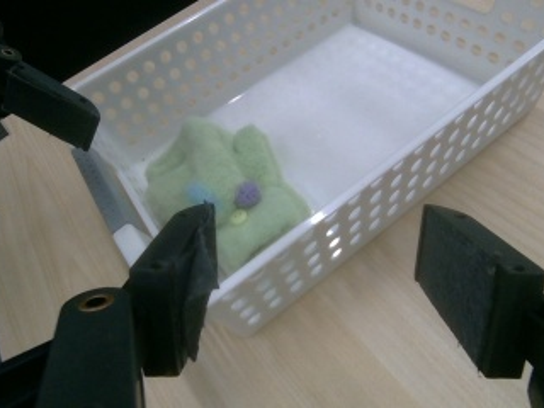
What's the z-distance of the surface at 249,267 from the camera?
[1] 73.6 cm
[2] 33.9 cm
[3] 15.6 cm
[3] 15.6 cm
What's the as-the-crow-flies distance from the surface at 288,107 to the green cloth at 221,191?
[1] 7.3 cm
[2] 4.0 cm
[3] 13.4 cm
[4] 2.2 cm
[3] 13.4 cm
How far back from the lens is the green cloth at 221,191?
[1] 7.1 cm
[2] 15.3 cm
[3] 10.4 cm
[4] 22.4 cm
[4] 22.4 cm
